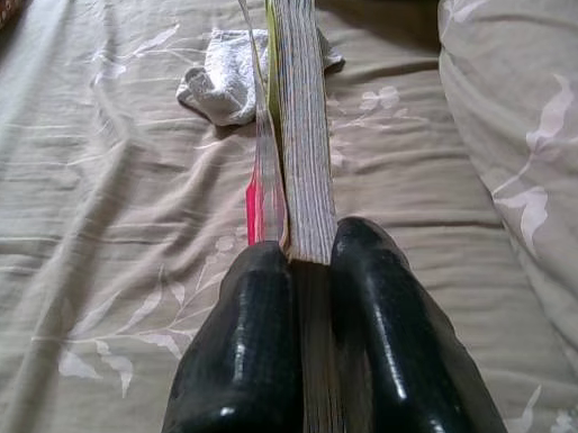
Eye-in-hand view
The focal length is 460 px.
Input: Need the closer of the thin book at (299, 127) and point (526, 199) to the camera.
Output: thin book at (299, 127)
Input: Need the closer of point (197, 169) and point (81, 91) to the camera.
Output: point (197, 169)
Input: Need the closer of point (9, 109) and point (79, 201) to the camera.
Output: point (79, 201)
